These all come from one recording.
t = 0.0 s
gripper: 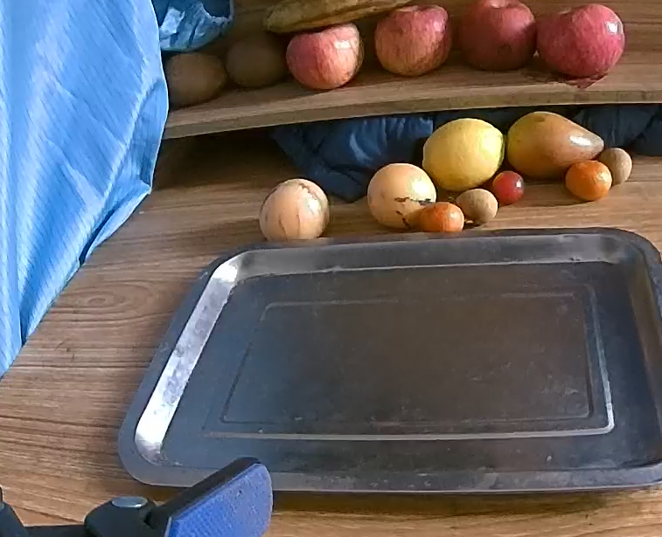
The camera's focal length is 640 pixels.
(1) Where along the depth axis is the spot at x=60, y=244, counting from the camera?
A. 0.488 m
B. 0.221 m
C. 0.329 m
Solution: A.
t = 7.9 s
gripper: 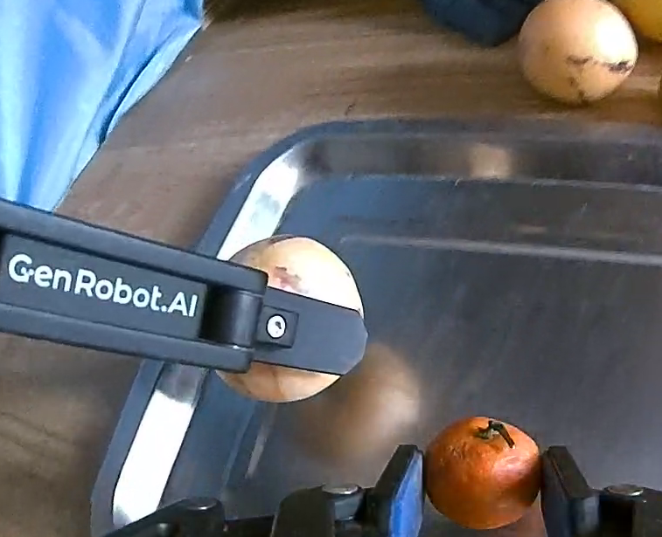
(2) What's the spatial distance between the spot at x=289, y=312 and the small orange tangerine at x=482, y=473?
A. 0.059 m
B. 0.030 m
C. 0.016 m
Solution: A.
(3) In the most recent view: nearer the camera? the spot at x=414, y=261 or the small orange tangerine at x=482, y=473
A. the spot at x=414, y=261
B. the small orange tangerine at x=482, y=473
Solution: B.
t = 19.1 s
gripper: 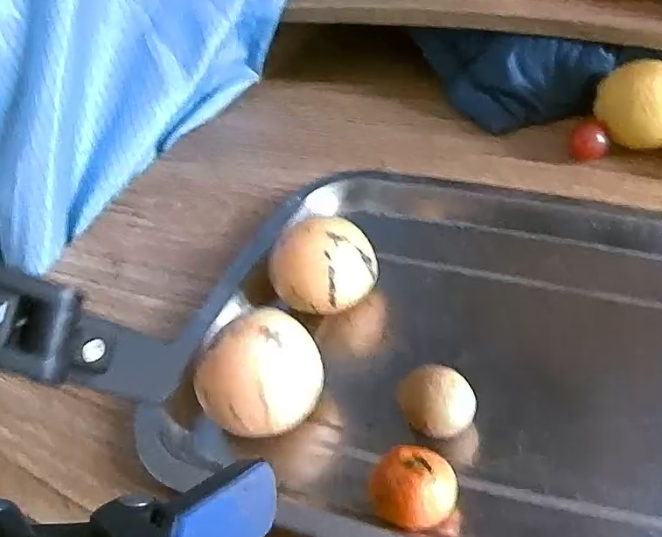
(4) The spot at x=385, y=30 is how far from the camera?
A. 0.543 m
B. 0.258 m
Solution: A.
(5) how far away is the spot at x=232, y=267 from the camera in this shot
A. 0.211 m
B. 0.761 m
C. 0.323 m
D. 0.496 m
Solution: C.
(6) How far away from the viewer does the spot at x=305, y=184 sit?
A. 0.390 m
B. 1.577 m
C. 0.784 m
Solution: A.
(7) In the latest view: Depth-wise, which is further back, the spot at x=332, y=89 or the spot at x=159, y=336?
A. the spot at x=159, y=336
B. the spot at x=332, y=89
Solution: B.
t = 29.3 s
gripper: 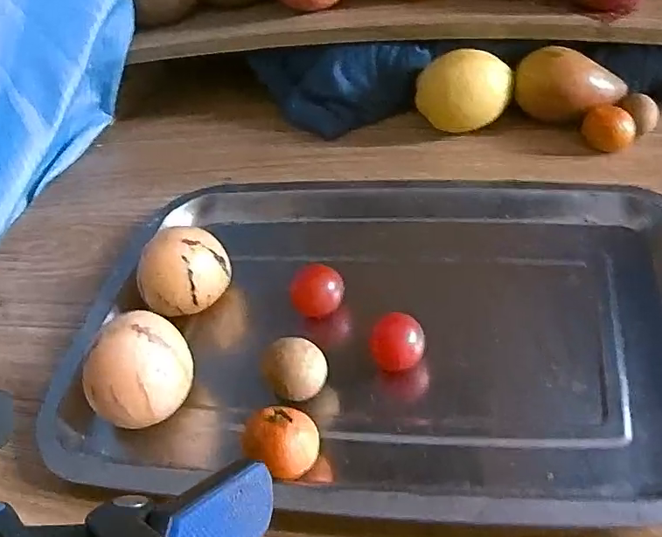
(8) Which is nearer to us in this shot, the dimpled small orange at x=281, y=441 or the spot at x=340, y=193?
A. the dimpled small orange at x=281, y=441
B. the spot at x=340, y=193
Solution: A.
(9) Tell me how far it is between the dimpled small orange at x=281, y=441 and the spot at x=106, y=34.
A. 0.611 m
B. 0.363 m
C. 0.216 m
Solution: B.
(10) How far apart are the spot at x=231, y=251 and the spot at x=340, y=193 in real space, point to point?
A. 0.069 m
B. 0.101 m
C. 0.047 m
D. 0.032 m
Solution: A.
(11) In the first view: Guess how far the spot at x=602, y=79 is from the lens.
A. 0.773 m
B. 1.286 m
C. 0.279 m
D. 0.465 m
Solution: D.
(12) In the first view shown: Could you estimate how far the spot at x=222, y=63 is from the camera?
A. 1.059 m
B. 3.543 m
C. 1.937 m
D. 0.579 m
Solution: D.
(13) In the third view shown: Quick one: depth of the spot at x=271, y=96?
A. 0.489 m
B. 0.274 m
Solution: A.
